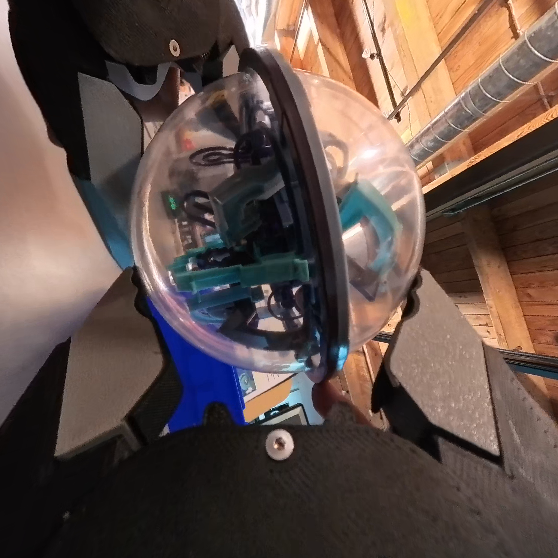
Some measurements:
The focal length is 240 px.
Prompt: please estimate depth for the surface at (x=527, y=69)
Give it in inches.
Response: Looks like 51.1 inches.

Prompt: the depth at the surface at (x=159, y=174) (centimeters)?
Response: Roughly 10.1 centimeters.

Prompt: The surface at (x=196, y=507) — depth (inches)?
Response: Around 1.6 inches.

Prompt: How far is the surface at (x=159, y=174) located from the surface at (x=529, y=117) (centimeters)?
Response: It's about 297.6 centimeters.

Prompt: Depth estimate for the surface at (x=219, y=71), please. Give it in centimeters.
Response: Somewhere near 14.2 centimeters.

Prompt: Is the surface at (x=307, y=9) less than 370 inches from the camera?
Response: yes

